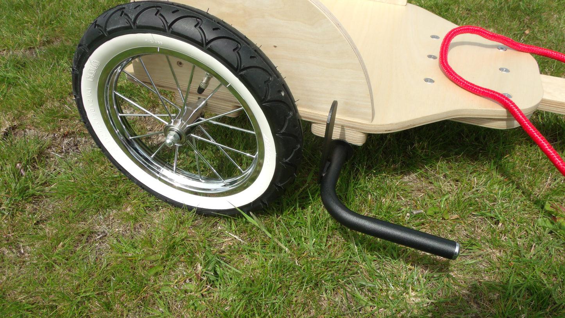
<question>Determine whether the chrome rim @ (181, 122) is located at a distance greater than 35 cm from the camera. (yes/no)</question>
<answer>yes</answer>
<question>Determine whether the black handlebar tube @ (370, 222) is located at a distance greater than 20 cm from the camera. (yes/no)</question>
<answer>yes</answer>
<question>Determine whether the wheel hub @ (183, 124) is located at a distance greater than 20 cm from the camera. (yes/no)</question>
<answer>yes</answer>
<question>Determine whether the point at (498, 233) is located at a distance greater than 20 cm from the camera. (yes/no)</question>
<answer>yes</answer>
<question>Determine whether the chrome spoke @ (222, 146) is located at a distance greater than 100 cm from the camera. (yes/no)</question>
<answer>no</answer>
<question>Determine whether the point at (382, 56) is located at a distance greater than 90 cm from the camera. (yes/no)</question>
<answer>no</answer>
